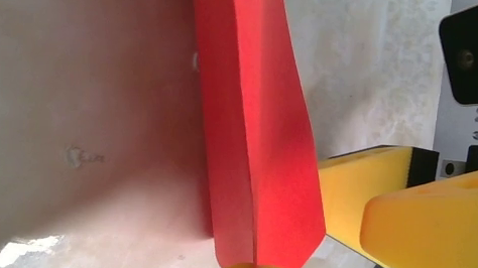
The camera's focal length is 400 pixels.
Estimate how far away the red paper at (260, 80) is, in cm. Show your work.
Physical size ≈ 3.0 cm
Edges: (202, 87), (297, 77)
Apparent size = √((297 − 202)² + (87 − 77)²) = 96 px
Depth = focal length × physical size ÷ apparent size = 400 × 3.0 ÷ 96 = 12.5 cm
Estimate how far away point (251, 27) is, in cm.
10.5
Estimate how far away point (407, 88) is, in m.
0.364
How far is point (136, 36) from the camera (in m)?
0.112
